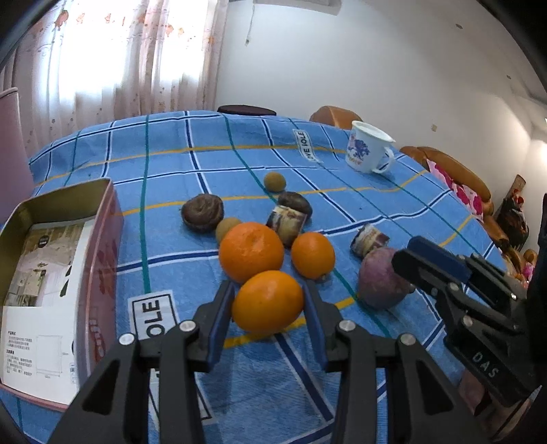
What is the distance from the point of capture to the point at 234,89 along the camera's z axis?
2.012 metres

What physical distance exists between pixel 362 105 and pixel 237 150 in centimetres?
241.2

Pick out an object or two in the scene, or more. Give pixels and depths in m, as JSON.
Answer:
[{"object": "blue checked tablecloth", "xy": [171, 164], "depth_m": 0.283}, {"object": "small orange", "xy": [313, 250], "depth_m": 0.158}]

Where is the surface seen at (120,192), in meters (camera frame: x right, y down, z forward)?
(-0.188, -0.052, 0.215)

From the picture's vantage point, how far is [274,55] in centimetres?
171.0

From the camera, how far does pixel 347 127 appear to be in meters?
1.186

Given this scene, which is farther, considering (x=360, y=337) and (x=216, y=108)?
(x=216, y=108)

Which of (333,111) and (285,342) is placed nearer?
(285,342)

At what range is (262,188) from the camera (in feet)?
0.885

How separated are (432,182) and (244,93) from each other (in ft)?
7.773

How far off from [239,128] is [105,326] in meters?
0.373

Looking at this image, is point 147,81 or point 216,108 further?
point 216,108

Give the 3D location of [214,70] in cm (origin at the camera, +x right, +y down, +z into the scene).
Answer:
(-57.0, -177.0, 170.7)

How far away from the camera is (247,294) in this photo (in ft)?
0.340

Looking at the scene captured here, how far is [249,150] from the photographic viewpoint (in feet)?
1.177

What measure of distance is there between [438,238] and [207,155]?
414 millimetres

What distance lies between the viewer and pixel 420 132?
1988mm

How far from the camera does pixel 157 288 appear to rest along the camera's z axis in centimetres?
13.5
